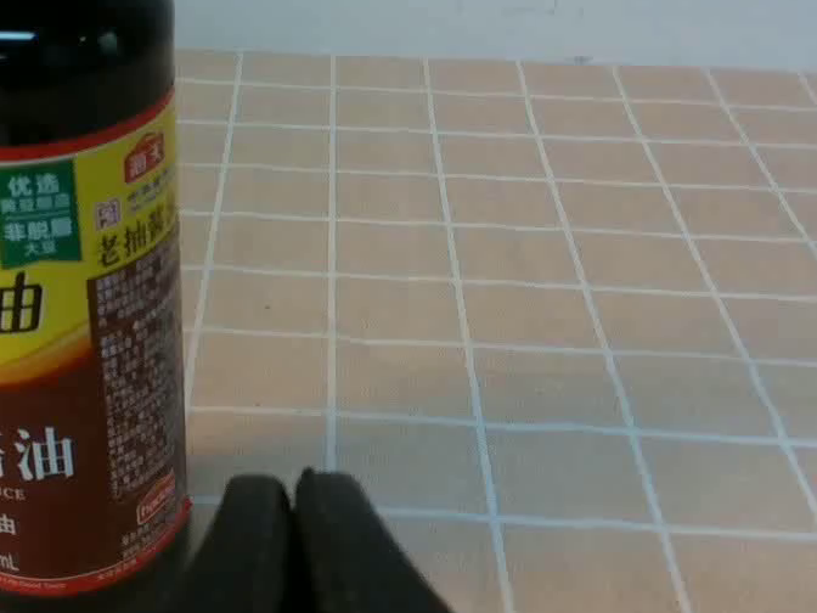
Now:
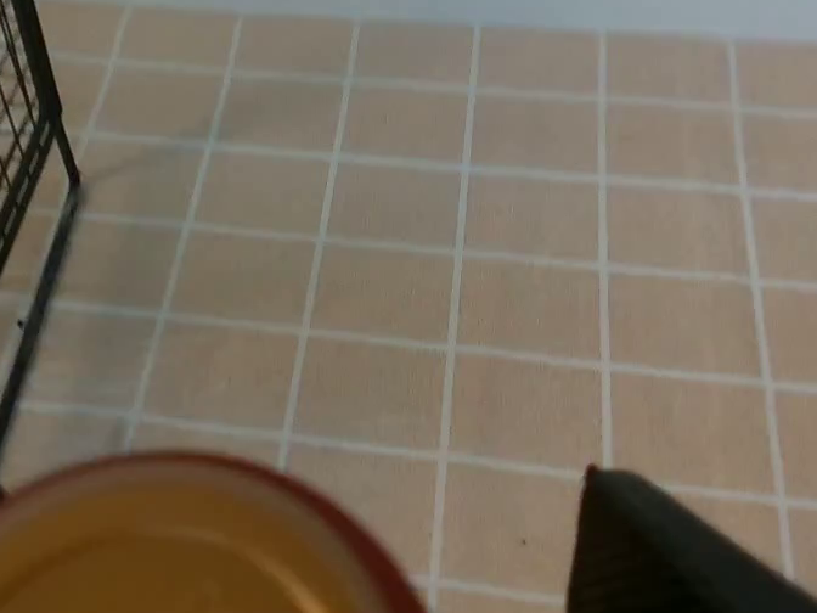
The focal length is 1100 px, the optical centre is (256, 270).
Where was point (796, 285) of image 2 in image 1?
[471, 175]
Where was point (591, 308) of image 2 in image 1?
[322, 190]
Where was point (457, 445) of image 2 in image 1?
[219, 260]
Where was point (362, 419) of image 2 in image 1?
hidden
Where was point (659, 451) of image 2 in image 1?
[370, 259]
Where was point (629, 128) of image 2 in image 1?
[352, 102]
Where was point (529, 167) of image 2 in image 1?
[278, 122]
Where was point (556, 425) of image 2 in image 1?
[293, 248]
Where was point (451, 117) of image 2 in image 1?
[220, 97]
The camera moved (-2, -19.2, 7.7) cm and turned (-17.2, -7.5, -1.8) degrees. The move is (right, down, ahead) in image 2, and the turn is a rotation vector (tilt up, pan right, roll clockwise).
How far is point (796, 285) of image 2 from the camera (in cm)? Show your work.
In image 1: (471, 175)
Lens distortion: small
With the camera's turn undone = (471, 175) rotated by (17.2, 7.5, 1.8) degrees = (658, -178)
Disparity in y = -178 - 285 = -463 px
Pixels from centre = -178 - 270 = -448 px
Depth = (focal length × move down - pixels from centre × move ahead) / disparity = (1100 × (-19.2) - (-448) × 7.7) / (-463) = (-21120 - (-3449.6)) / (-463) = -17670.4 / (-463) = 38.2 cm
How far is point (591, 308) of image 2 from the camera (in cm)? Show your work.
In image 1: (322, 190)
Lens distortion: small
With the camera's turn undone = (322, 190) rotated by (17.2, 7.5, 1.8) degrees = (488, -160)
Disparity in y = -160 - 308 = -468 px
Pixels from centre = -160 - 270 = -430 px
Depth = (focal length × move down - pixels from centre × move ahead) / disparity = (1100 × (-19.2) - (-430) × 7.7) / (-468) = (-21120 - (-3311)) / (-468) = -17809 / (-468) = 38.1 cm
